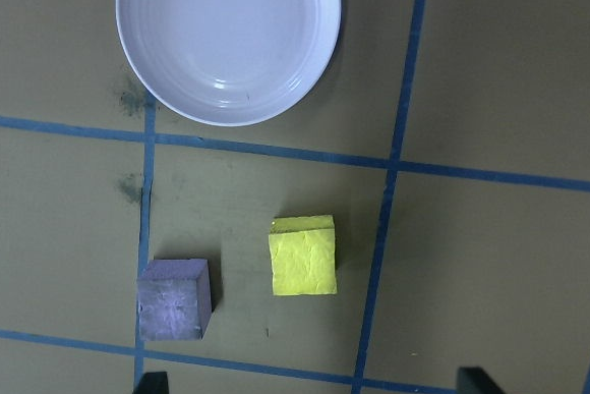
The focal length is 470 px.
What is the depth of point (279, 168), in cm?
44.2
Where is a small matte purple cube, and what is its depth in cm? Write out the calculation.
Pixel: (173, 287)
Endpoints: (172, 260), (176, 338)
Size in pixels = √((176 - 172)² + (338 - 260)²) = 78 px
True size ≈ 7.3 cm
Depth = focal length × true size / size in pixels = 470 × 7.3 / 78 = 44.0 cm
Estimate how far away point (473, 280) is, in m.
0.460
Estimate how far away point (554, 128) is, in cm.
41.9
